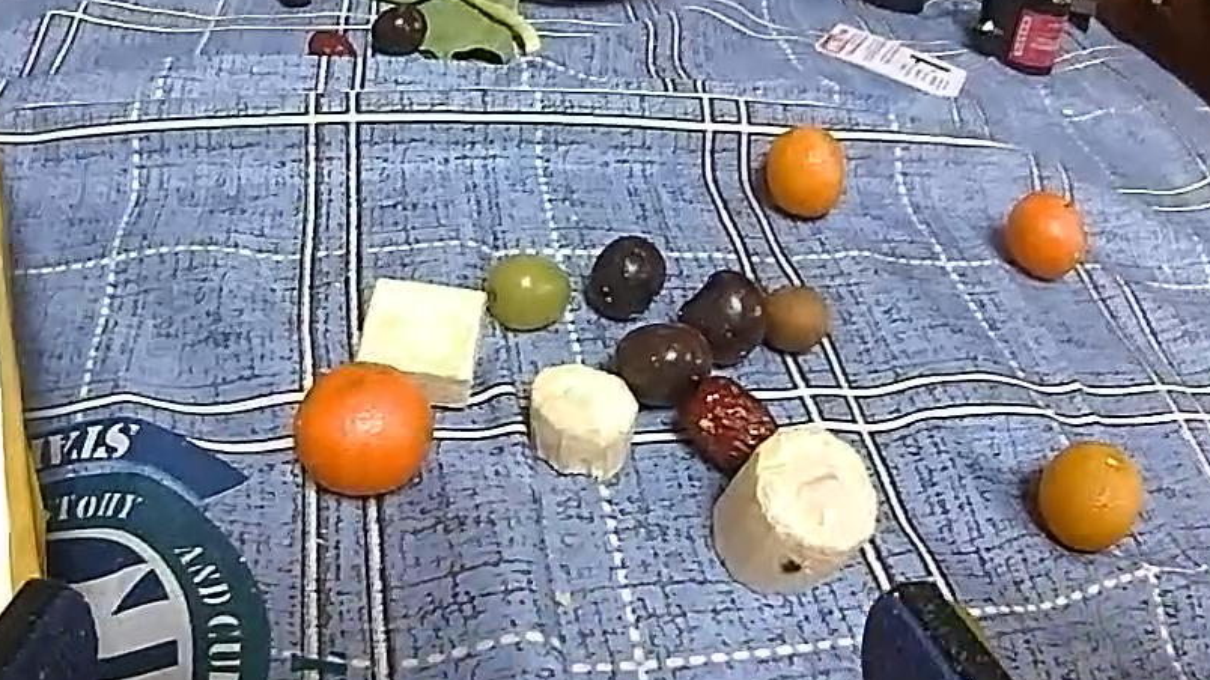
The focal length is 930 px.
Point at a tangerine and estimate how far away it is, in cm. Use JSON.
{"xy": [361, 428], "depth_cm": 22.4}
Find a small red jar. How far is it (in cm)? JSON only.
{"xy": [1028, 26], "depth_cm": 47.5}
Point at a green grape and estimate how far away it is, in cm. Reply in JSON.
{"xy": [527, 292], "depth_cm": 28.2}
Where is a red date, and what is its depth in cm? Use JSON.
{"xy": [723, 420], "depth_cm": 24.3}
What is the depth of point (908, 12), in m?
0.54
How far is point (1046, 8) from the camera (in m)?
0.47
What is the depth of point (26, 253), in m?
0.31
